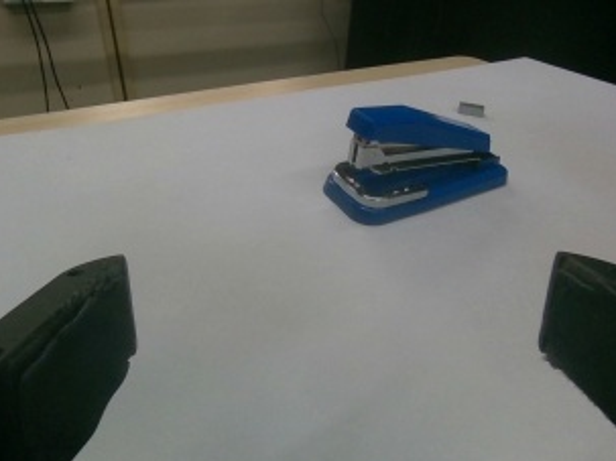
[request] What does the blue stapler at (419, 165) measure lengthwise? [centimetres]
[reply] approximately 10.8 cm
